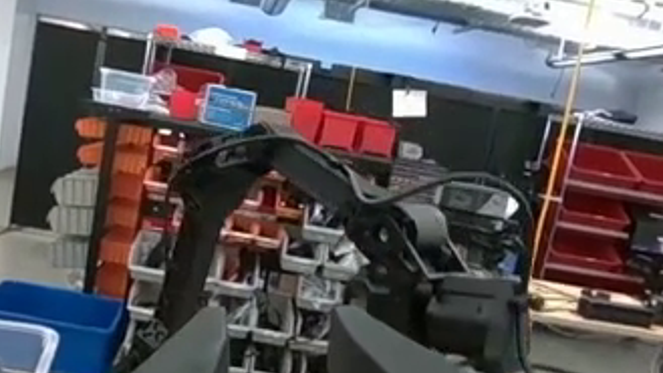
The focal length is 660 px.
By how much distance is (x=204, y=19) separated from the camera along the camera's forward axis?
18.009 feet

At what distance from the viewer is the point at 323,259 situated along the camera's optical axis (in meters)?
2.459

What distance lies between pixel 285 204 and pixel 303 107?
36.7 centimetres

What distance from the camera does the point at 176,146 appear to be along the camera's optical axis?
2.610m

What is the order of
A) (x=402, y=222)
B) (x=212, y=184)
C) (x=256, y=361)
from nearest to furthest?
(x=402, y=222), (x=212, y=184), (x=256, y=361)

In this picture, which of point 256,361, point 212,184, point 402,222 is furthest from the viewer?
point 256,361

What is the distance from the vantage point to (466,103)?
530.0 cm

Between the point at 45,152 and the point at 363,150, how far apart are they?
2947 mm

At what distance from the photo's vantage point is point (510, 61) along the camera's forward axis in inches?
230.22

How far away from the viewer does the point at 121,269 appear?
9.017 ft

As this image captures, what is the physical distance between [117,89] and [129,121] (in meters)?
0.278

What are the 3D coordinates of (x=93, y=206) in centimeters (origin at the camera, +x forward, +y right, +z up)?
(276.5, -105.3, -8.7)

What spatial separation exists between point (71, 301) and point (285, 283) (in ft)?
2.925

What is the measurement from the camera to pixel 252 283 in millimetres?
2473

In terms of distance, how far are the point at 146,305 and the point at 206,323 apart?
8.188ft

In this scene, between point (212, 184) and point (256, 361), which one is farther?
point (256, 361)

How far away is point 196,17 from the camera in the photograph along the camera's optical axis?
17.964ft

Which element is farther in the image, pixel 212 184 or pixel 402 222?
pixel 212 184

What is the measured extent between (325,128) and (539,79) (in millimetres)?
3857

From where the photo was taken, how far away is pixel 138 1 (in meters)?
5.380

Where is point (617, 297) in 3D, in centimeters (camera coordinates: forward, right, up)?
(284.3, 112.2, -45.1)

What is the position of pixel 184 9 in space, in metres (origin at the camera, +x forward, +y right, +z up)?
(5.456, -1.250, 1.493)
